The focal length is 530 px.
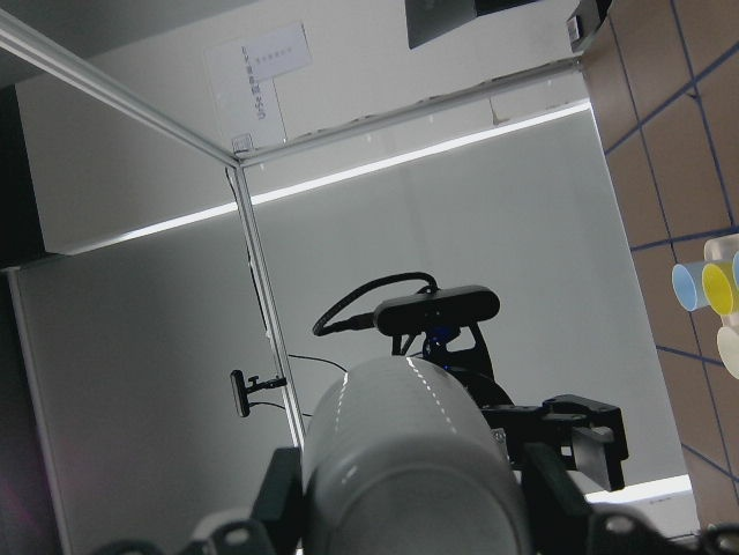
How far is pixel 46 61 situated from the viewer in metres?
0.736

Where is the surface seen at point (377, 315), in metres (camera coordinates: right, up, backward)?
(0.000, -0.031, -0.401)

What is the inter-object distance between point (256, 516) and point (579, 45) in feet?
4.597

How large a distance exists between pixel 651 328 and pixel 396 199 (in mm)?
1227

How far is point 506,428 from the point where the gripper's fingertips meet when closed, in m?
0.161

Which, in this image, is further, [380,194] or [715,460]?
[380,194]

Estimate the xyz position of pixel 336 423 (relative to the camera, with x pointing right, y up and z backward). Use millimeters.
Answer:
(-12, -46, -166)

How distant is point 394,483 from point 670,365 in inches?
50.80

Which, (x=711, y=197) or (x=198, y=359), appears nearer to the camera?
(x=711, y=197)

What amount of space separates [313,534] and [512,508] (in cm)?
5.2

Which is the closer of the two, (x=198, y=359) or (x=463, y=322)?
(x=463, y=322)

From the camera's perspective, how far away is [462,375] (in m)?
0.360

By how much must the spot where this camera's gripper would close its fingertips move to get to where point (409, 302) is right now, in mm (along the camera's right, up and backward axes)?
(13, 39, -230)

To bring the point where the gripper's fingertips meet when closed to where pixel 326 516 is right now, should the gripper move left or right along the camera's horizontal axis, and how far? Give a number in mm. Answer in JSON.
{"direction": "left", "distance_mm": 24}

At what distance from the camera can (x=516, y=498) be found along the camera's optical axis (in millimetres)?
141

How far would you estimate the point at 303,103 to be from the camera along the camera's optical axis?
2.386m

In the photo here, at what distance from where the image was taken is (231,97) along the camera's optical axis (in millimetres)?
2444

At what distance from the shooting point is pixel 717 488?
44.77 inches

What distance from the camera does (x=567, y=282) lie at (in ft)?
7.083

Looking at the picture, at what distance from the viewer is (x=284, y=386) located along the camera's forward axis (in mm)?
1338

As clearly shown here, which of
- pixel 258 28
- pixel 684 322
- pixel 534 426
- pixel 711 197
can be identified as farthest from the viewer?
pixel 258 28

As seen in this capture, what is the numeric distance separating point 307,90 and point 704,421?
1966 mm

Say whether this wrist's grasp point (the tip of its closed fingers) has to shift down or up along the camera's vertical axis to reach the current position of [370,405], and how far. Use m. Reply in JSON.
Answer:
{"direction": "up", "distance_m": 0.020}

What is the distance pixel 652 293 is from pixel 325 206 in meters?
1.437

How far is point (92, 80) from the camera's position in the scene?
82.1cm

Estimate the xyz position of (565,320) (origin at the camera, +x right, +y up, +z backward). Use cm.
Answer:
(76.3, -18.9, -215.8)

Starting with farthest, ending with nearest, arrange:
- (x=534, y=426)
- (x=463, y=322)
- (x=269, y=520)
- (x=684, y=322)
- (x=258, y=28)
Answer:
(x=258, y=28), (x=684, y=322), (x=463, y=322), (x=534, y=426), (x=269, y=520)
